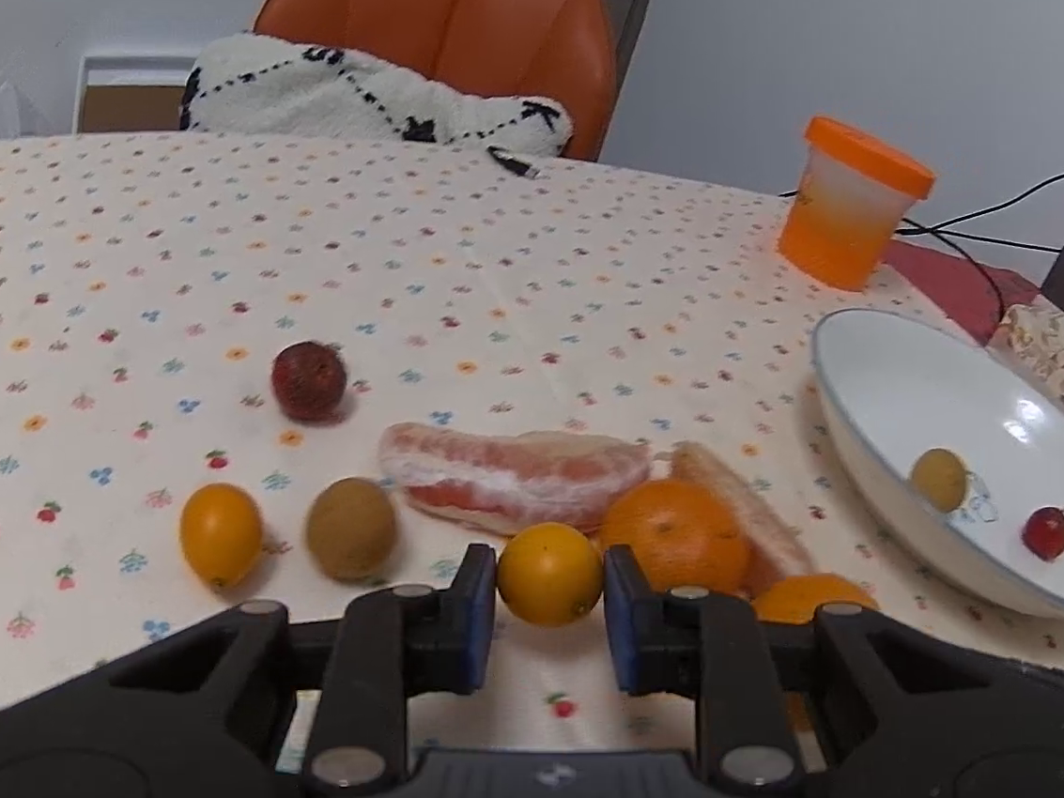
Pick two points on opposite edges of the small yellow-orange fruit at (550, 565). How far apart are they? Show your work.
Real size ≈ 2.3 cm
Edges: (550, 523), (550, 627)
Size in pixels = 627 − 523 = 104 px
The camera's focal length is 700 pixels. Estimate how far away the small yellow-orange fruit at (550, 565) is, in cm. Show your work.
Depth = focal length × real size ÷ size in pixels = 700 × 2.3 ÷ 104 = 15.5 cm
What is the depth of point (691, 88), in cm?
149.8
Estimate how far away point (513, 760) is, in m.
0.06
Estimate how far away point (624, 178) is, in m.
0.53
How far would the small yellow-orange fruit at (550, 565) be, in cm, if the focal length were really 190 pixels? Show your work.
Depth = focal length × real size ÷ size in pixels = 190 × 2.3 ÷ 104 = 4.2 cm
